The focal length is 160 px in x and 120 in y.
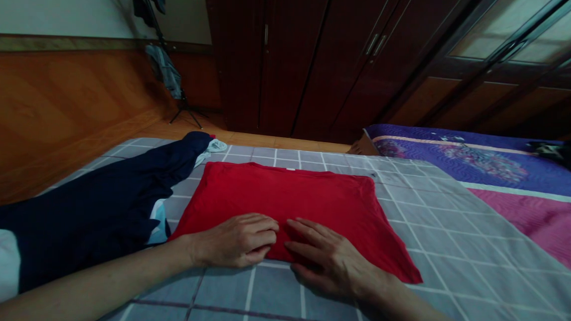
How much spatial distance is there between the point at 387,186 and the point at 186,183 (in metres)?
0.51

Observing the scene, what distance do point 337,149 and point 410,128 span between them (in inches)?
26.57

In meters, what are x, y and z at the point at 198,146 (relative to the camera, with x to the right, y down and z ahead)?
(-0.241, -0.052, 0.406)

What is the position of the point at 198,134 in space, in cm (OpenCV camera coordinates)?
(-26.9, -10.8, 45.5)

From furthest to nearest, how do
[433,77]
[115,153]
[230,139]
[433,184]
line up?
[230,139] → [433,77] → [433,184] → [115,153]

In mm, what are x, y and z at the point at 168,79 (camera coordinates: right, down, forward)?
(-1006, -927, 1197)

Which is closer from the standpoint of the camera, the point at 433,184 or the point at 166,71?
the point at 433,184

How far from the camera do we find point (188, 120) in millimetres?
1809

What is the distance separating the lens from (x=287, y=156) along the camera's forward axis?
479 mm

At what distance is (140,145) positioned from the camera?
0.42m

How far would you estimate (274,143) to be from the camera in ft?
5.42

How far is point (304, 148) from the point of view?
5.465 feet

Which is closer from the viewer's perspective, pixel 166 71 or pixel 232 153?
pixel 232 153

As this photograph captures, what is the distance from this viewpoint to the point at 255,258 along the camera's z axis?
23.2cm

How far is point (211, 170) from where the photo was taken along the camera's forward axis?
0.37m

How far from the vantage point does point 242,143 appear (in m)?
1.69

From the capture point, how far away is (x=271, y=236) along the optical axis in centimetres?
23.7

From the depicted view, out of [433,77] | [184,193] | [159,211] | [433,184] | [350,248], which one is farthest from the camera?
[433,77]

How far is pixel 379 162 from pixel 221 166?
1.552ft

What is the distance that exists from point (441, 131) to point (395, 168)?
973mm

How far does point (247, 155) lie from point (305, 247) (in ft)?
1.05

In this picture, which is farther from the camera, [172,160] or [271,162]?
[271,162]

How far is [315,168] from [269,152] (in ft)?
0.50
